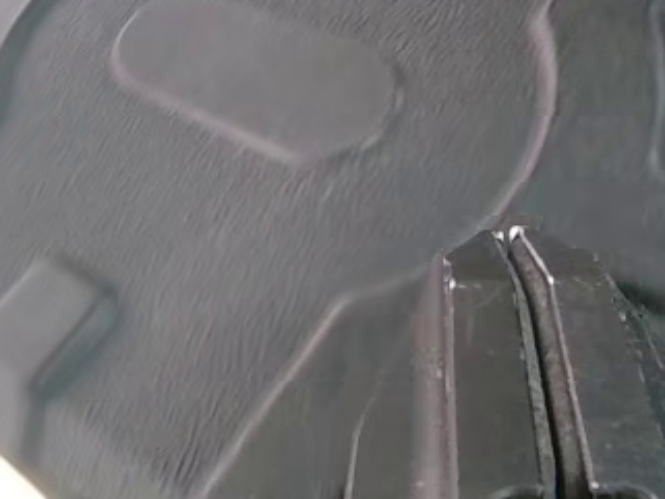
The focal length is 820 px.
From where the camera stands, is pixel (131, 419) or pixel (59, 222) closer? That would be pixel (131, 419).
Camera distance of pixel (152, 278), in millimeters? Roughly is fine. Maybe 138 mm.
Need the closer of pixel (63, 152) and pixel (605, 471) to the camera. Pixel (605, 471) is in front.
What depth would a depth sensor at the camera report for pixel (349, 150), in millimeters? Roughly is fine. 136 mm, roughly.
Please tell me the depth of pixel (632, 123) as seen from the camera. Use millimeters. Roughly is fine. Roughly 121 mm from the viewpoint.
Estimate the distance that separates pixel (152, 278) and pixel (59, 222). Use millimeters. Roughly is fine. My estimate is 26 mm.
Determine the distance from pixel (632, 123) to pixel (63, 152). Use millimeters. Roughly is fine. 105 mm or so.
